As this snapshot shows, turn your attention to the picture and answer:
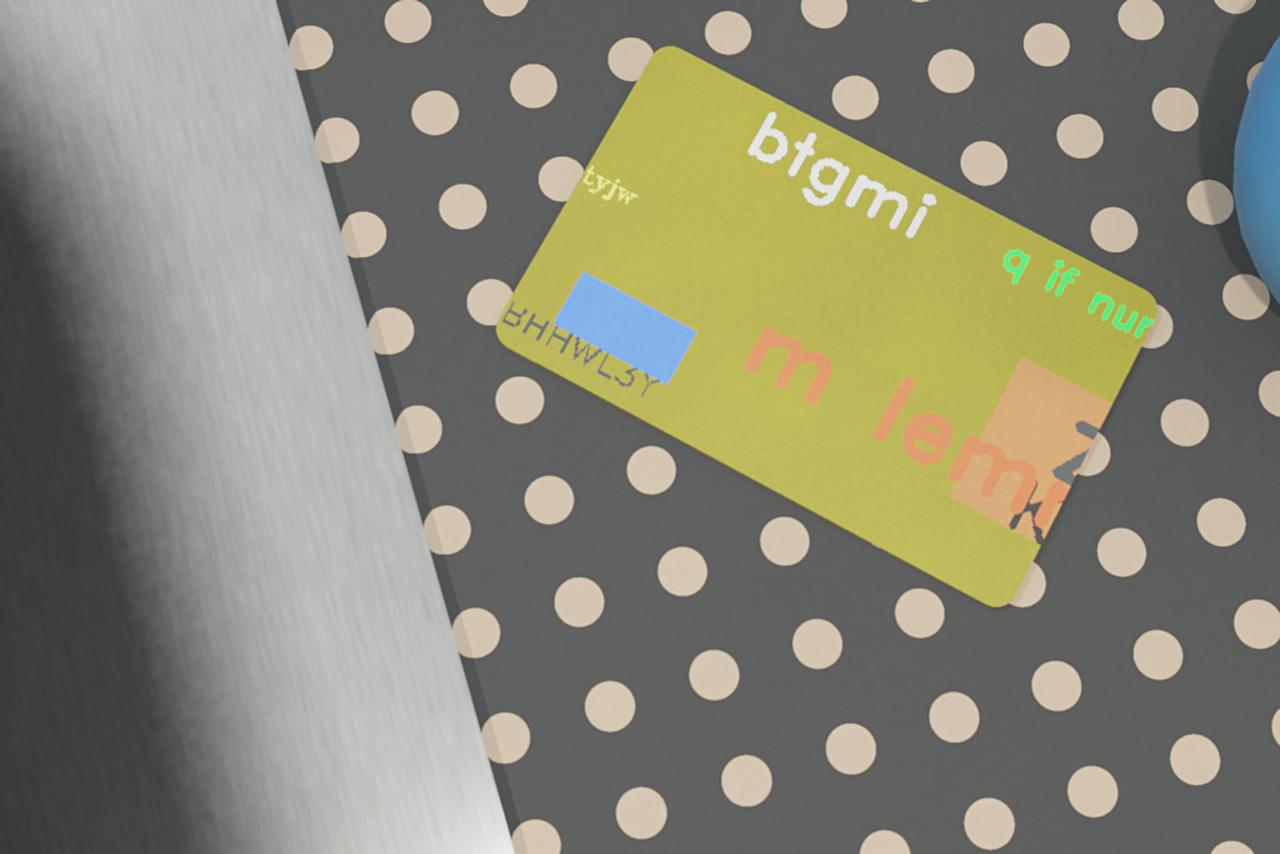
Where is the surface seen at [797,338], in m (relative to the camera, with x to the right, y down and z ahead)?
(0.023, -0.013, 0.287)

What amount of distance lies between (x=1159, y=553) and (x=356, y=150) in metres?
0.134

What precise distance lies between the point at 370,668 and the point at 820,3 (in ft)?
2.599

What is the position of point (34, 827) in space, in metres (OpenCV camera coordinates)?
(-0.322, 0.213, 1.024)

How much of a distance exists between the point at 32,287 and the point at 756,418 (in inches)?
34.77

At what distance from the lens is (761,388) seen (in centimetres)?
28.5

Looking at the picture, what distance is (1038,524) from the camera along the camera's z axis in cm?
28.2

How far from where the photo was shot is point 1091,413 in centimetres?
28.5

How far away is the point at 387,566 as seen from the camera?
105.8 centimetres

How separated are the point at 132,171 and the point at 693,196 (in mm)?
872

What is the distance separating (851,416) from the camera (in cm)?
28.4

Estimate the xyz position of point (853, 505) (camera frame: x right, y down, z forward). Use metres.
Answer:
(0.031, 0.011, 0.282)

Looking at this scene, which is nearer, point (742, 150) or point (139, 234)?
point (742, 150)

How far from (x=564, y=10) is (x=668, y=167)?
0.030 m

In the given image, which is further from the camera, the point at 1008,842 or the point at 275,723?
the point at 275,723

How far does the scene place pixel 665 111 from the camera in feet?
0.964

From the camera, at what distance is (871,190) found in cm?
29.2

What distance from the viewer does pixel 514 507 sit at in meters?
0.281

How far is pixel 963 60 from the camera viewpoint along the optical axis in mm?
297

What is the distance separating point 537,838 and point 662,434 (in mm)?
61

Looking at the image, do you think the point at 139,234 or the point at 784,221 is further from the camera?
the point at 139,234
